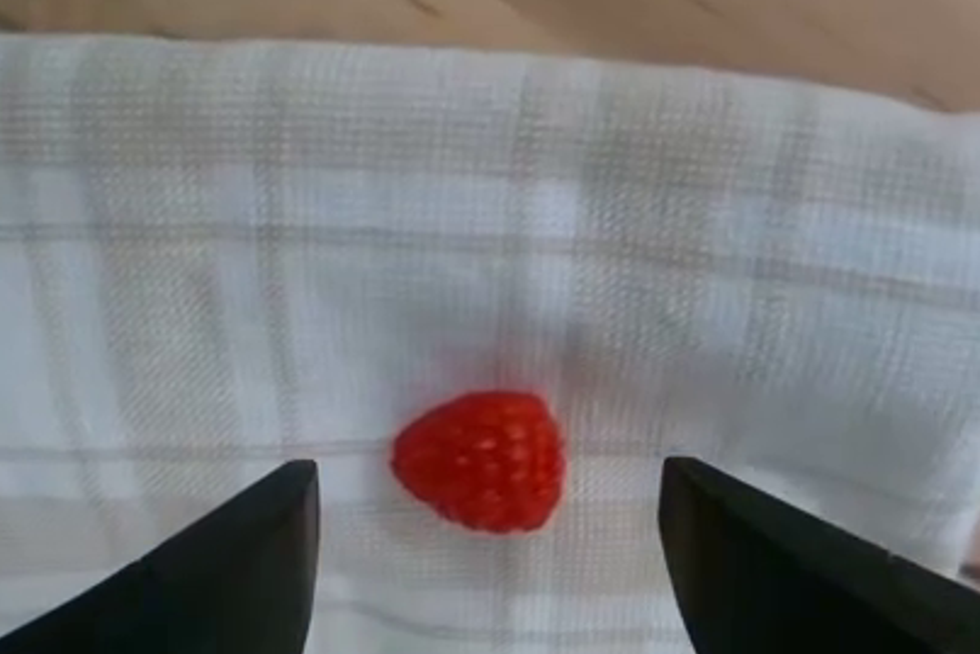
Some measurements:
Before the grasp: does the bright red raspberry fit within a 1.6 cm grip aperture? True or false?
False
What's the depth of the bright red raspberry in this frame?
12.5 cm
